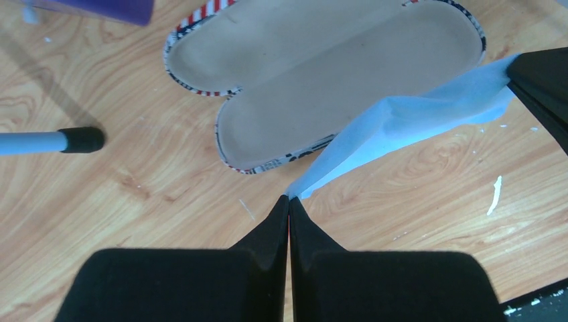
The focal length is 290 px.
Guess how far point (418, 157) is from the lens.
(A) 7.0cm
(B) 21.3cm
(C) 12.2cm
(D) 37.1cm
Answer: B
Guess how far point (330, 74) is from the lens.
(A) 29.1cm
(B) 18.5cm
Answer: B
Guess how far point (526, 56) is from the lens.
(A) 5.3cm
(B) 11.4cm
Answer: B
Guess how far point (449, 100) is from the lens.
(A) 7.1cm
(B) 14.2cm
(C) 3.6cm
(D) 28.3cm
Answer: B
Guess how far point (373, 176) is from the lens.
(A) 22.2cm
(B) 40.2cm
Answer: A
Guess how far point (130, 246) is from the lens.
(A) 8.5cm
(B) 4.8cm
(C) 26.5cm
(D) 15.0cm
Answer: C
